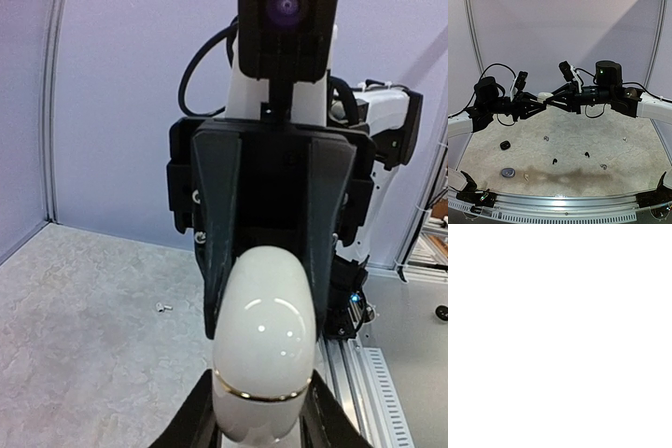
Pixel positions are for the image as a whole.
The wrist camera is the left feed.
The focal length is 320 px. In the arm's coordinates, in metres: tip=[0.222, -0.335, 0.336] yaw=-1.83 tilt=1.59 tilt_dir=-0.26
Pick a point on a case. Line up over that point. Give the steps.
Case: pixel (264, 337)
Spot straight below the gripper: (260, 383)
Offset right in the image ≈ -0.007 m
Offset up in the image ≈ -0.014 m (measured parallel to the ground, though from here the point appears above the landing spot)
Image right, in the arm's axes = (cos(yaw), sin(yaw)) = (cos(-1.83), sin(-1.83)) = (-0.256, -0.967)
Image up, in the arm's axes = (-sin(yaw), cos(yaw)) = (0.967, -0.256)
Move = offset right × image right + offset up × image up = -0.007 × (-0.256, -0.967) + (-0.014) × (0.967, -0.256) = (-0.012, 0.010) m
New position = tip + move = (0.222, -0.335) + (-0.012, 0.010) = (0.210, -0.325) m
Distance to move = √((-0.012)² + 0.010²) = 0.016 m
Lined up before moving (within 0.02 m)? 0.016 < 0.02, so yes
